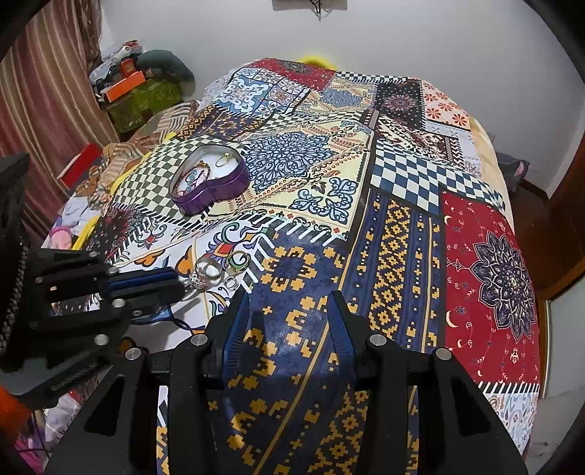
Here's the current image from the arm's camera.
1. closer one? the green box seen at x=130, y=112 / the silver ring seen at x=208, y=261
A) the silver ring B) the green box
A) the silver ring
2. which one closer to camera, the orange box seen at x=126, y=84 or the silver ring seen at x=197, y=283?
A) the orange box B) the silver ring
B) the silver ring
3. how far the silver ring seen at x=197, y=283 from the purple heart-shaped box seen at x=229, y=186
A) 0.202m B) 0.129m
B) 0.129m
